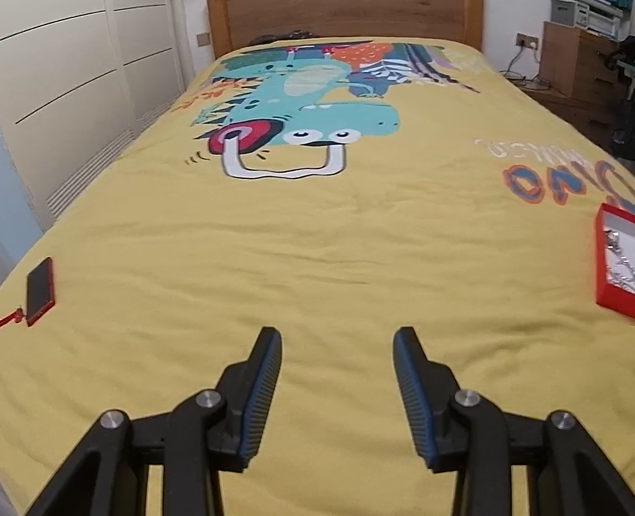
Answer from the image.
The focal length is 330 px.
4 metres: is the spot at pixel (189, 57) farther than that from the camera? Return a boolean. False
0.32 metres: is the spot at pixel (434, 250) farther than that from the camera? Return a boolean. True
0.5 metres: is the spot at pixel (64, 148) farther than that from the camera? Return a boolean. True
1.4 metres: is the spot at pixel (250, 189) farther than that from the camera? Return a boolean. False
0.11 metres: is the spot at pixel (351, 515) farther than that from the camera? Return a boolean. True
